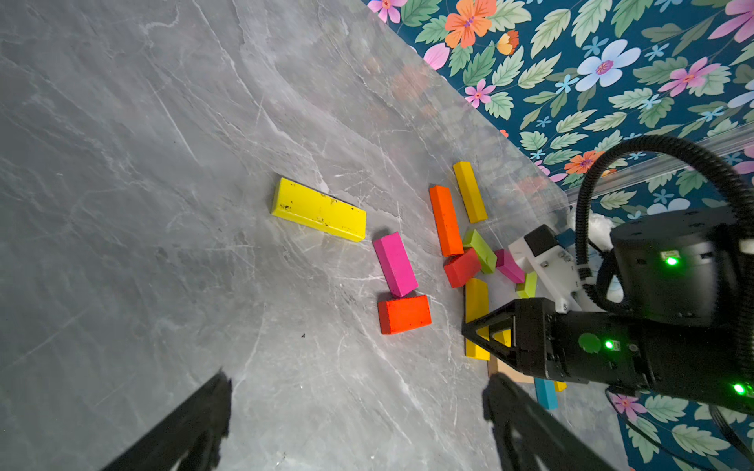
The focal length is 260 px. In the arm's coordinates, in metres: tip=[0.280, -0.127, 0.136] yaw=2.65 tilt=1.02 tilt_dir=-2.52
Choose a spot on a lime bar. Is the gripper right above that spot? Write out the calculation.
Lime bar: at (480, 251)
Where the gripper would land: (261, 371)
Error right in the picture ≈ 0.276 m
Error up in the picture ≈ 0.137 m
Picture right, in the arm's axes = (cos(yaw), sin(yaw)) = (cos(2.65), sin(2.65)) = (-0.882, 0.472)
Picture up, in the arm's axes = (-sin(yaw), cos(yaw)) = (-0.472, -0.882)
Move = error right × picture right + error up × picture up = 0.276 × (-0.882, 0.472) + 0.137 × (-0.472, -0.882) = (-0.308, 0.009) m
Goal = tip + move = (0.280, -0.127) + (-0.308, 0.009) = (-0.028, -0.118) m
Distance to move = √((-0.308)² + 0.009²) = 0.308 m
Lined up (within 0.02 m)? 0.308 ≥ 0.02, so no
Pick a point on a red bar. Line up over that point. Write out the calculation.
Red bar: at (462, 266)
Where the gripper would land: (261, 371)
Error right in the picture ≈ 0.232 m
Error up in the picture ≈ 0.109 m
Picture right, in the arm's axes = (cos(yaw), sin(yaw)) = (cos(2.65), sin(2.65)) = (-0.882, 0.472)
Picture up, in the arm's axes = (-sin(yaw), cos(yaw)) = (-0.472, -0.882)
Move = error right × picture right + error up × picture up = 0.232 × (-0.882, 0.472) + 0.109 × (-0.472, -0.882) = (-0.256, 0.013) m
Goal = tip + move = (0.280, -0.127) + (-0.256, 0.013) = (0.024, -0.114) m
Distance to move = √((-0.256)² + 0.013²) = 0.256 m
Already lined up (within 0.02 m)? 0.256 ≥ 0.02, so no
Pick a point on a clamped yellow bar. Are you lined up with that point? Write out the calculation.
Clamped yellow bar: at (476, 302)
Where the gripper would land: (261, 371)
Error right in the picture ≈ 0.253 m
Error up in the picture ≈ 0.068 m
Picture right, in the arm's axes = (cos(yaw), sin(yaw)) = (cos(2.65), sin(2.65)) = (-0.882, 0.472)
Picture up, in the arm's axes = (-sin(yaw), cos(yaw)) = (-0.472, -0.882)
Move = error right × picture right + error up × picture up = 0.253 × (-0.882, 0.472) + 0.068 × (-0.472, -0.882) = (-0.255, 0.059) m
Goal = tip + move = (0.280, -0.127) + (-0.255, 0.059) = (0.025, -0.068) m
Distance to move = √((-0.255)² + 0.059²) = 0.262 m
Lined up (within 0.02 m)? 0.262 ≥ 0.02, so no
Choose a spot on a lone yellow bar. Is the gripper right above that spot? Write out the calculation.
Lone yellow bar: at (319, 210)
Where the gripper would land: (261, 371)
Error right in the picture ≈ 0.027 m
Error up in the picture ≈ 0.122 m
Picture right, in the arm's axes = (cos(yaw), sin(yaw)) = (cos(2.65), sin(2.65)) = (-0.882, 0.472)
Picture up, in the arm's axes = (-sin(yaw), cos(yaw)) = (-0.472, -0.882)
Move = error right × picture right + error up × picture up = 0.027 × (-0.882, 0.472) + 0.122 × (-0.472, -0.882) = (-0.081, -0.095) m
Goal = tip + move = (0.280, -0.127) + (-0.081, -0.095) = (0.199, -0.222) m
Distance to move = √((-0.081)² + (-0.095)²) = 0.125 m
Lined up (within 0.02 m)? 0.125 ≥ 0.02, so no
